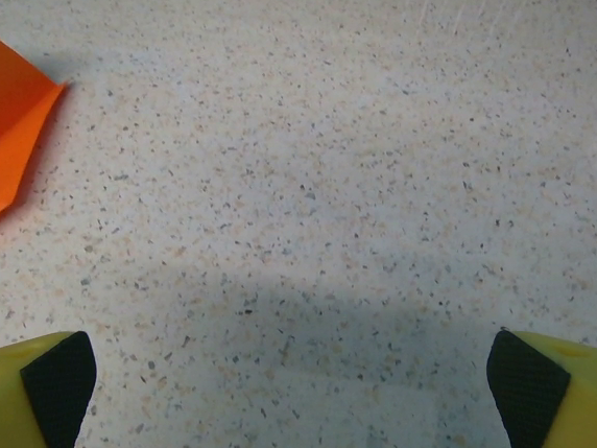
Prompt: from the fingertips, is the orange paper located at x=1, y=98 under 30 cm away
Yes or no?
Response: yes

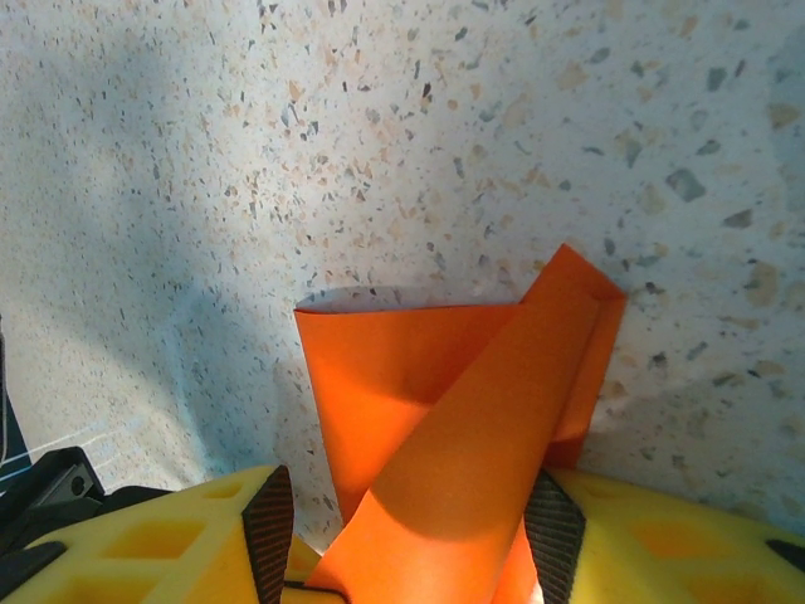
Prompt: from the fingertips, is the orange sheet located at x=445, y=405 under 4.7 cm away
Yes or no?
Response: yes

